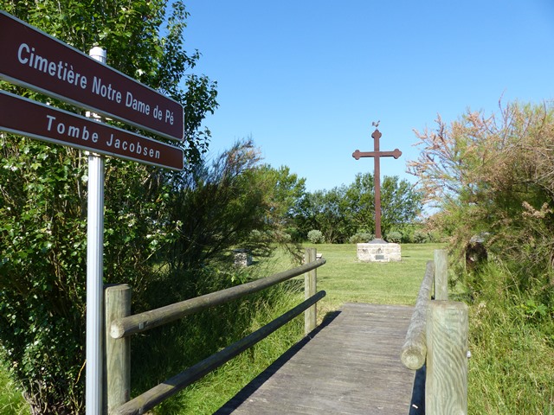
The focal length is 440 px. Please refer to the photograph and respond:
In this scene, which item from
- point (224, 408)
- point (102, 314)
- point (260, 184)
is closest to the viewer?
point (102, 314)

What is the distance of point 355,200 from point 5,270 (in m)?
37.5

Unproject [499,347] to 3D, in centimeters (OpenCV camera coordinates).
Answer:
(257, 162, 511)

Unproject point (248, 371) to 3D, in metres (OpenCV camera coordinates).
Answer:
(-0.35, 2.02, 5.46)

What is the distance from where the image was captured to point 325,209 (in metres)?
40.7

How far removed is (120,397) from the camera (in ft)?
7.69

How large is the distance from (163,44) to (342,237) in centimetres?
3539

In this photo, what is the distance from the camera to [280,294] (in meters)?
7.00

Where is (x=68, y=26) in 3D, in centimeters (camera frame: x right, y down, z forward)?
(-196, -170, 416)

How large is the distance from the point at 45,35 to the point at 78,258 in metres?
2.62

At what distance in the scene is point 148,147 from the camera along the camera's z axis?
106 inches

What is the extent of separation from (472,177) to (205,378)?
4510 millimetres

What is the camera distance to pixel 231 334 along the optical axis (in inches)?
246

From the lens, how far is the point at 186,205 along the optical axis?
755 centimetres

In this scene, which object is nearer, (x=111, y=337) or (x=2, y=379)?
(x=111, y=337)

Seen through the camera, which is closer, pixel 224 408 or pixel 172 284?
pixel 224 408

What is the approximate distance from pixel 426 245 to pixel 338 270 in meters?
16.0

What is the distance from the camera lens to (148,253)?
529 centimetres

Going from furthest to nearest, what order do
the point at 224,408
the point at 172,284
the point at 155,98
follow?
1. the point at 172,284
2. the point at 224,408
3. the point at 155,98

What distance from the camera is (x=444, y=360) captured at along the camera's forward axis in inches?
69.7

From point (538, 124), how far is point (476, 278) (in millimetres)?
2296

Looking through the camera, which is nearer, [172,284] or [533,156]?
[533,156]

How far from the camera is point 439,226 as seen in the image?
719 centimetres
